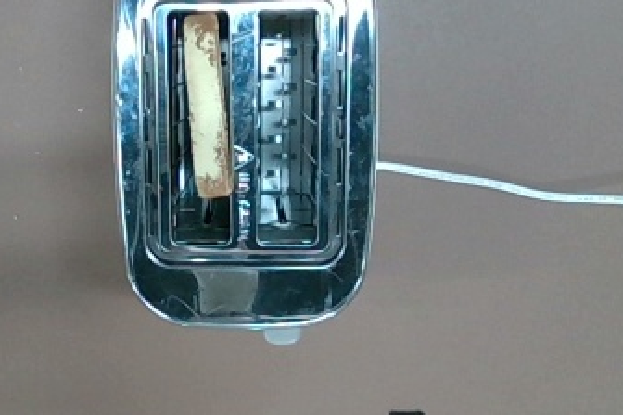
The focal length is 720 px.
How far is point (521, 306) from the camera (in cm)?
61.7
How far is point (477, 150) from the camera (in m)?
0.597
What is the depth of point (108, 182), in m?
0.613
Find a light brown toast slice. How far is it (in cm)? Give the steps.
Position in the image: (212, 102)
Edge pixels: (198, 14), (215, 197)
Size in pixels = √((215 - 198)² + (197 - 14)²) = 184 px
Real size ≈ 10.7 cm
Depth = focal length × real size / size in pixels = 720 × 10.7 / 184 = 41.9 cm
